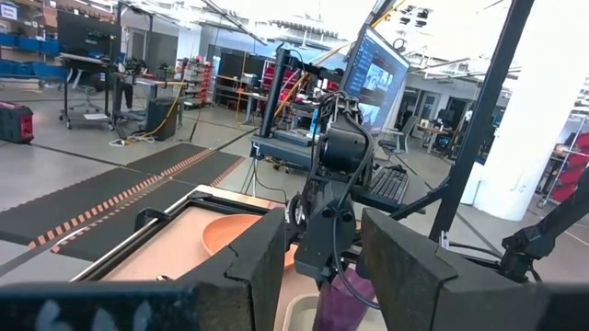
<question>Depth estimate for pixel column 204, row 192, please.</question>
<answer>It's 95.0cm away.</answer>
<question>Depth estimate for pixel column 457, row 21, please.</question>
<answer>It's 434.0cm away.</answer>
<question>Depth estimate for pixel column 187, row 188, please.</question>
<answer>It's 296.1cm away.</answer>
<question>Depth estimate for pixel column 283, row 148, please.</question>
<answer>It's 125.3cm away.</answer>
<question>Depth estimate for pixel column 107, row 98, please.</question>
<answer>It's 416.1cm away.</answer>
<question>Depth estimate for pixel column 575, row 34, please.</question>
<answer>It's 321.5cm away.</answer>
